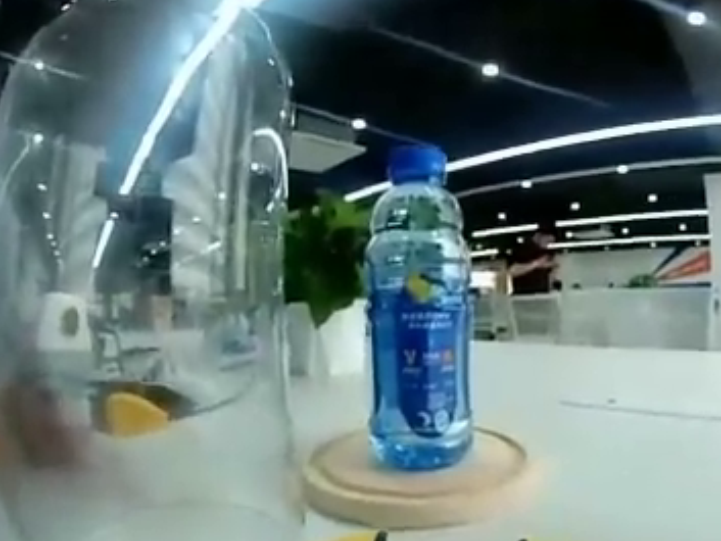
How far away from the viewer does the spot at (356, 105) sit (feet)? 12.2
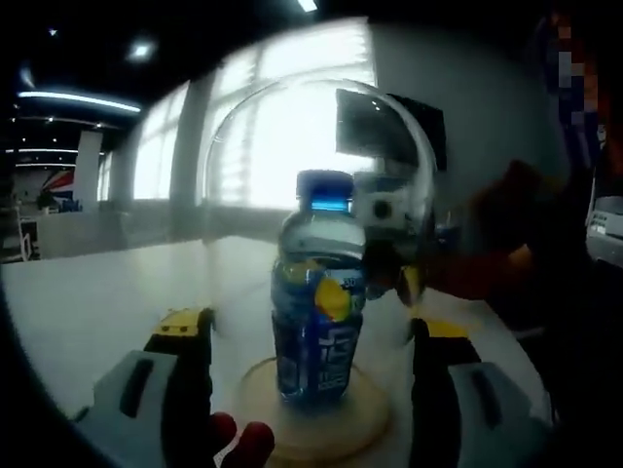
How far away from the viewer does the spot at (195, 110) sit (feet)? 6.0
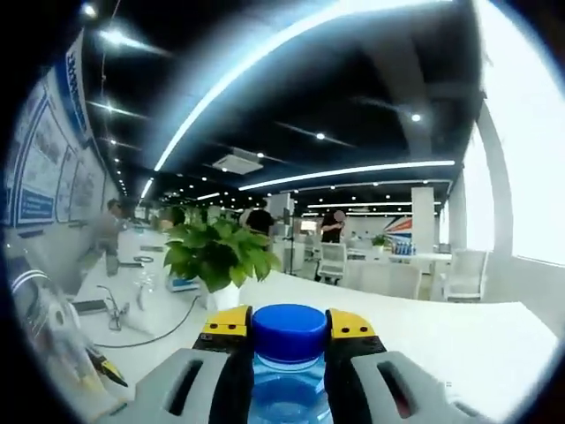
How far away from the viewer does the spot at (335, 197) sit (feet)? 16.7
